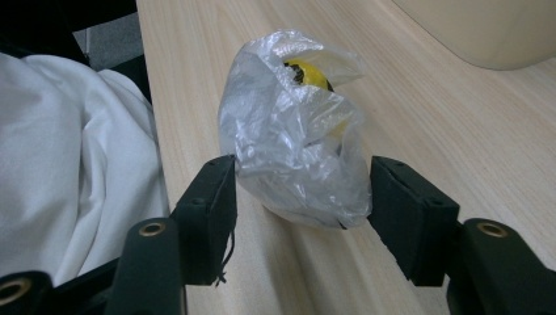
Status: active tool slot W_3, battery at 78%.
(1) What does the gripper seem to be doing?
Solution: Picking up or holding a bagged item
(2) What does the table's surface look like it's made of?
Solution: Light wood or wood-look laminate
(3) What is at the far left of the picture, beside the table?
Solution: White fabric
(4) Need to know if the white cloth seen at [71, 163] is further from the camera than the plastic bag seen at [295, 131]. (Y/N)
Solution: Y.
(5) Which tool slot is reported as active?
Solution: W_3
